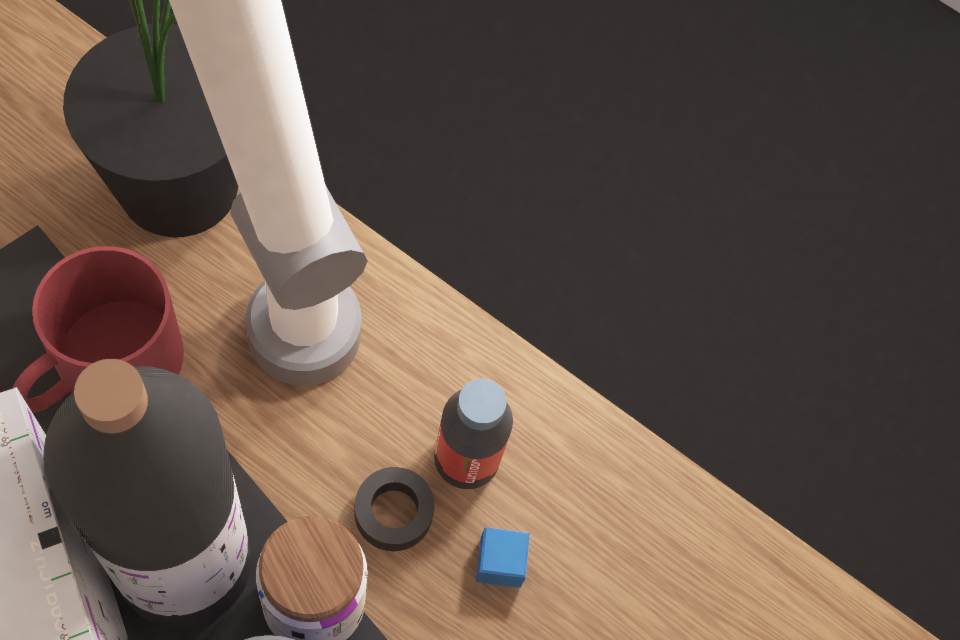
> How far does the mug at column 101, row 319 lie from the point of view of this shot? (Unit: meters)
Approximately 0.921 meters.
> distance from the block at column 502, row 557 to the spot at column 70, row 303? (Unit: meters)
Estimated: 0.344 meters.
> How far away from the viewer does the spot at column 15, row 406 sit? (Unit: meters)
The depth is 0.686 meters.
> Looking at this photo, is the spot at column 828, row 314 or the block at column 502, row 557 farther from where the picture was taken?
The spot at column 828, row 314 is the farther one.
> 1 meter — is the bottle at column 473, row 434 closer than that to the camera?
yes
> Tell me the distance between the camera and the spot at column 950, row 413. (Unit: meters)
About 1.892 meters.
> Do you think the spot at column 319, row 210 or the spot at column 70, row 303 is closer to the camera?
It's the spot at column 319, row 210.
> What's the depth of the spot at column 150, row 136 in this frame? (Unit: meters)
Depth: 0.863 meters.
